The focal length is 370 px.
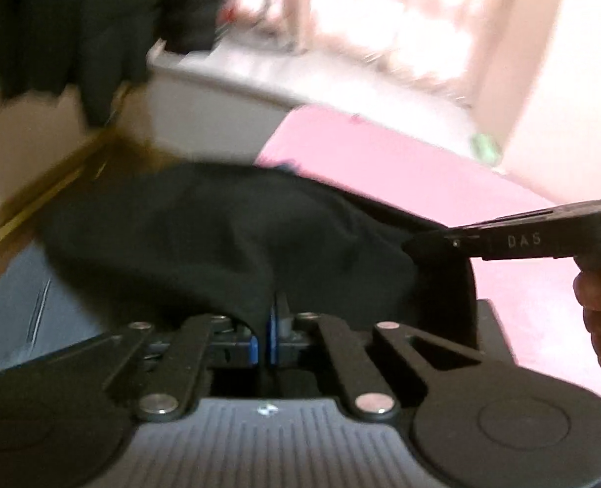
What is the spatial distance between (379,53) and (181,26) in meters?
1.321

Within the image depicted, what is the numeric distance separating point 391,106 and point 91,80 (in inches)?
45.26

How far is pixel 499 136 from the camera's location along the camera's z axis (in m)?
1.235

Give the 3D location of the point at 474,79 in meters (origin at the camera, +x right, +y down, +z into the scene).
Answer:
(0.897, -0.807, 1.598)

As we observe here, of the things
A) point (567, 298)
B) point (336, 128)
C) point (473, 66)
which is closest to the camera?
point (567, 298)

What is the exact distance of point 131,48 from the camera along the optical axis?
60.8 cm

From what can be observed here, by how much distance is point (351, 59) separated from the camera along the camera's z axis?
1.760m

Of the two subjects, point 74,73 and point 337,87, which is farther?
point 337,87

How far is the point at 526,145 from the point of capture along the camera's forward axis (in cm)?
110.8

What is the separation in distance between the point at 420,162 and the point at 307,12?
1079 mm

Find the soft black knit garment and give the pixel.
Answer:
[223, 240]

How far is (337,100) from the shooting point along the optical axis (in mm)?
1287

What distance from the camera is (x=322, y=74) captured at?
1493mm

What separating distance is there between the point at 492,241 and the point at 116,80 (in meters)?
0.685

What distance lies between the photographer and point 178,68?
126.6 centimetres

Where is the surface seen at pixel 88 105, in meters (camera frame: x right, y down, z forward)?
(-0.391, -0.254, 0.575)

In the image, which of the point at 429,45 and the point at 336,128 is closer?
the point at 336,128

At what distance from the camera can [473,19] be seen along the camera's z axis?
4.658ft
